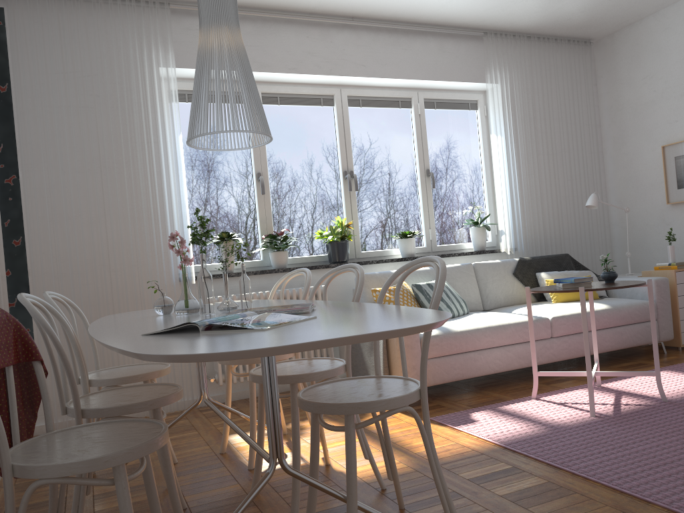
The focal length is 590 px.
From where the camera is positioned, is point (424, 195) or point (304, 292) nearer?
point (304, 292)

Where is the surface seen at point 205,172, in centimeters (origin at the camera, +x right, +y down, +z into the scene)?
(-106, -73, 459)

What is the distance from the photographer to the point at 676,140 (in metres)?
5.19

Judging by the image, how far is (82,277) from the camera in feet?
12.8

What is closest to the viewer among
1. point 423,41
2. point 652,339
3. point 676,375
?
point 652,339

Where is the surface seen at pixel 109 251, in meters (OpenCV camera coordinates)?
(-1.57, -0.10, 3.99)

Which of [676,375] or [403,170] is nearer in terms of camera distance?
[676,375]

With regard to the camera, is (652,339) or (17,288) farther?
(17,288)

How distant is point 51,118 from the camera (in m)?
3.88

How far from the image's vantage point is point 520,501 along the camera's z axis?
2.15 m

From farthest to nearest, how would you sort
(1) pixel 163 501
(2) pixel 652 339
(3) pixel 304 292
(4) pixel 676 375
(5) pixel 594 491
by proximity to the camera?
(4) pixel 676 375 → (2) pixel 652 339 → (3) pixel 304 292 → (1) pixel 163 501 → (5) pixel 594 491

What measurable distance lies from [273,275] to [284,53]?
68.1 inches

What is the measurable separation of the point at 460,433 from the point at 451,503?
128 centimetres

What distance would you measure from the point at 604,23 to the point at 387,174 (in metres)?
2.45

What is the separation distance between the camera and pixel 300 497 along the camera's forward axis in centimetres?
238

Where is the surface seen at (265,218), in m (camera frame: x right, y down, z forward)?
(-0.61, -0.39, 4.73)

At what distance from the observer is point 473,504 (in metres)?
2.17

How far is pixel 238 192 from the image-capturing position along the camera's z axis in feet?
15.4

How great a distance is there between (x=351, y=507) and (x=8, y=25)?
3757 mm

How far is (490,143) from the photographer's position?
5626 millimetres

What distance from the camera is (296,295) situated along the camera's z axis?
440cm

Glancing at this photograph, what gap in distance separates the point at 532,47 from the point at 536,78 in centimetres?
29

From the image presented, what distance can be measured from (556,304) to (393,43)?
254cm
